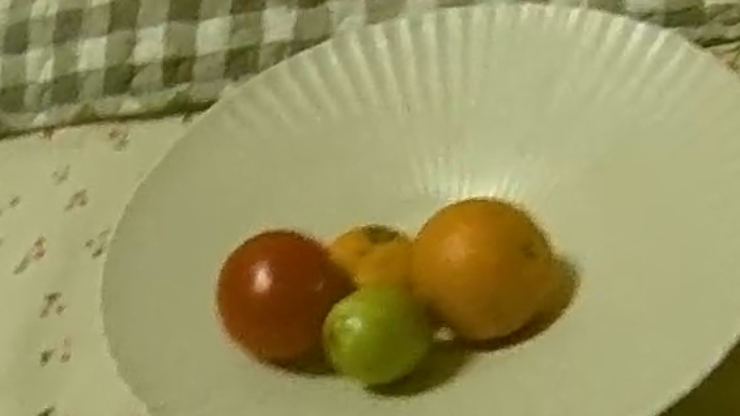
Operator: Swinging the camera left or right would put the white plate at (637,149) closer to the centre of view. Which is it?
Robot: right
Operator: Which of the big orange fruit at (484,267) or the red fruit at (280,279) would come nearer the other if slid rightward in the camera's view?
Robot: the red fruit
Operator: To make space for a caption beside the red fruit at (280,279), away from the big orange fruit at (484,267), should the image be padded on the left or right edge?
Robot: left
